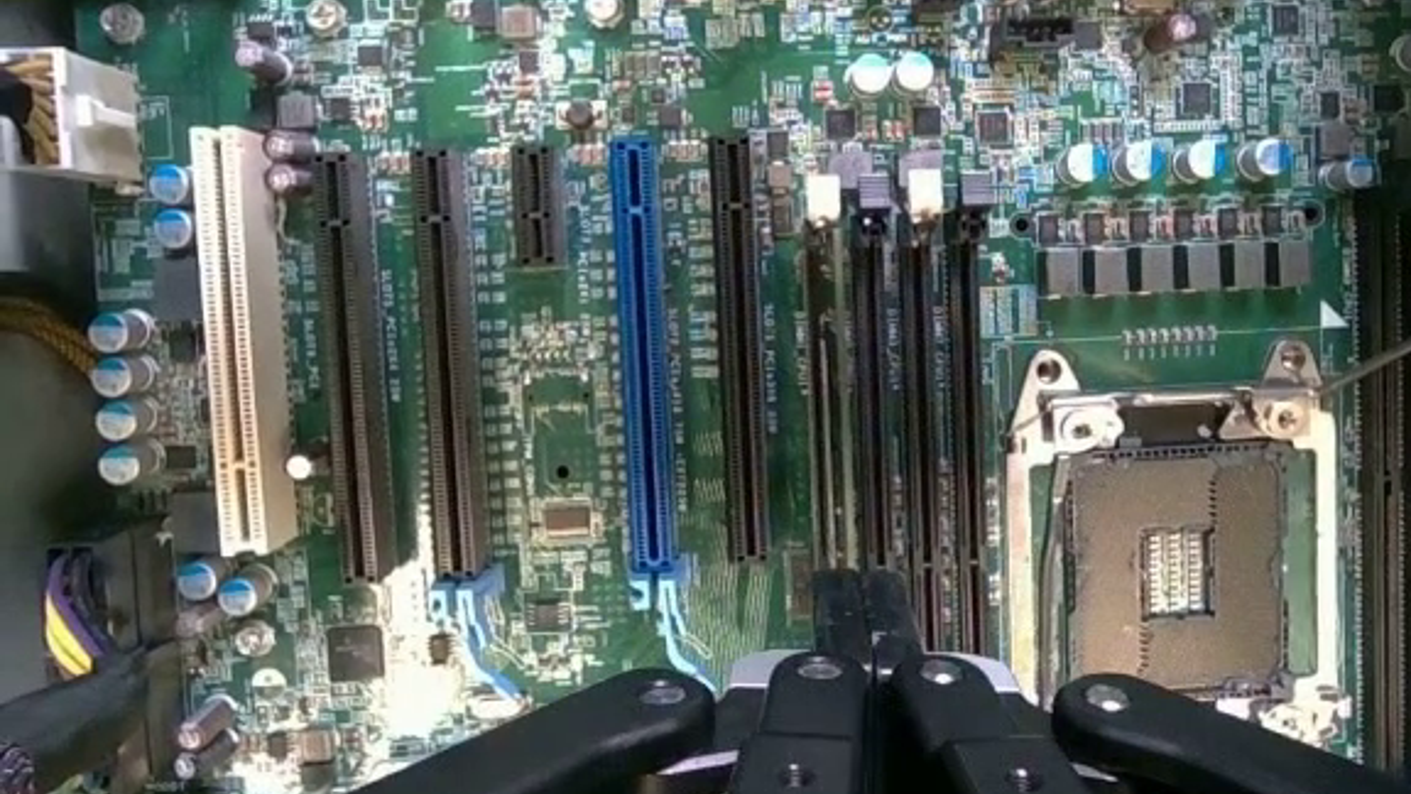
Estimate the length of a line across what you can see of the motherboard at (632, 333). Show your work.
True size ≈ 27.4 cm
Opposite edges: (101, 369), (1363, 284)
Apparent size = √((1363 - 101)² + (369 - 284)²) = 1265 px
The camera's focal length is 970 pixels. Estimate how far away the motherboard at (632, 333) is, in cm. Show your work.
Distance from the camera = focal length · true size / apparent size = 970 · 27.4 / 1265 = 21.0 cm
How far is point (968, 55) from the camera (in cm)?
21.1
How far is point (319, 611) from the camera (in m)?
0.210
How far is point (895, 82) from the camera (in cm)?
20.4
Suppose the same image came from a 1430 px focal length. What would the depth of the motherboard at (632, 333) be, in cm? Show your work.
Distance from the camera = focal length · true size / apparent size = 1430 · 27.4 / 1265 = 31.0 cm
